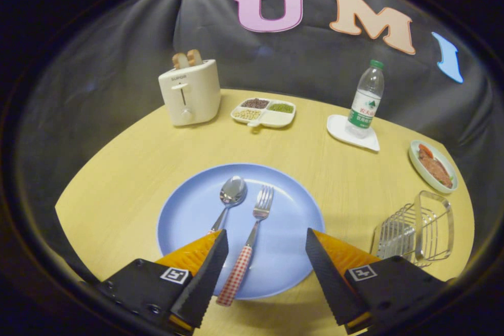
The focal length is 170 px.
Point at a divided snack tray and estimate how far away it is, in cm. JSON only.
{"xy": [264, 111], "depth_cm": 42.7}
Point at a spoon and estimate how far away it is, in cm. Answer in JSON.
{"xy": [228, 198], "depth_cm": 22.8}
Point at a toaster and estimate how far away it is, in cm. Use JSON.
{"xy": [190, 92], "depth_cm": 32.5}
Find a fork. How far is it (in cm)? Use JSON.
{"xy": [248, 245], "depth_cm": 17.9}
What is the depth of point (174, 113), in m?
0.363
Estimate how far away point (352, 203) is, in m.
0.244
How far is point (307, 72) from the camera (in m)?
0.534
